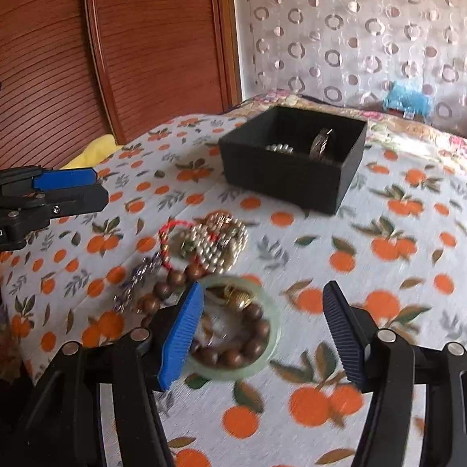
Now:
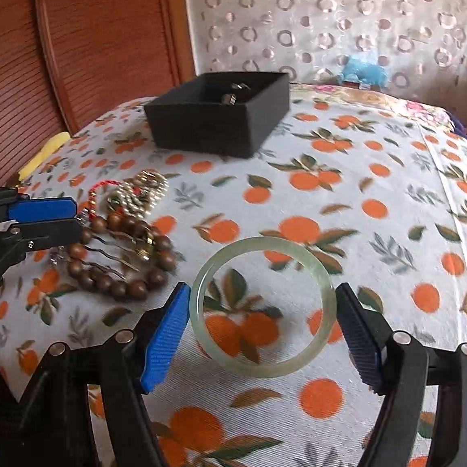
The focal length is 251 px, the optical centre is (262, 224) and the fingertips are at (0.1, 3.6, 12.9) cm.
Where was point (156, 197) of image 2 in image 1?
[237, 251]
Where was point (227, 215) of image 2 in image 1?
[315, 282]
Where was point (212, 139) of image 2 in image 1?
[294, 190]
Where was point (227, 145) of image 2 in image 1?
[309, 199]
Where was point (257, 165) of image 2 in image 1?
[339, 225]
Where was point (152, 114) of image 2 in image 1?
[227, 151]
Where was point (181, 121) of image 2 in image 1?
[262, 166]
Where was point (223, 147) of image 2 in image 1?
[305, 200]
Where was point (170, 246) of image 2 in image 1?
[263, 315]
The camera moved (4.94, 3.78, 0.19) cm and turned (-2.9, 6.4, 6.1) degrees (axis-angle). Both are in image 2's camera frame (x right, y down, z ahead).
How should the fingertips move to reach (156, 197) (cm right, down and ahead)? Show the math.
In image 1: (237, 251)
Lens distortion: too large to triangulate
Depth by eye ≈ 20.2 cm
Right of the camera ≈ -9.2 cm
Down from the camera ≈ -2.3 cm
Offset = (right, down, depth) - fingertips = (-9.2, -2.3, 20.2) - (0.1, 3.6, 12.9) = (-9.3, -5.9, 7.3) cm
If I closed now, would that point be between the fingertips? no
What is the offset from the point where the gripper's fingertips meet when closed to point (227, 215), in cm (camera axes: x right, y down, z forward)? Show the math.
In image 1: (315, 282)
Lens distortion: small
Corrected for the turn = (315, 282) rotated by (2.9, -6.4, -6.1) degrees = (291, 264)
Disparity in x = 291 - 227 = 64 px
Pixels from centre = 291 - 262 = 29 px
Depth = (focal length * move right - pixels from centre * move ahead) / disparity = (251 * 4.94 - 29 * 0.19) / 64 = (1239.94 - 5.51) / 64 = 1234.43 / 64 = 19.3 cm
Right of the camera = (x - centre x) * depth / focal length = (227 - 262) * 19.3 / 251 = -2.7 cm
Down from the camera = (y - centre y) * depth / focal length = (215 - 224) * 19.3 / 251 = -0.7 cm
Offset = (right, down, depth) - fingertips = (-2.7, -0.7, 19.3) - (0.1, 3.6, 12.9) = (-2.8, -4.3, 6.4) cm
If I closed now, would that point be between the fingertips? no
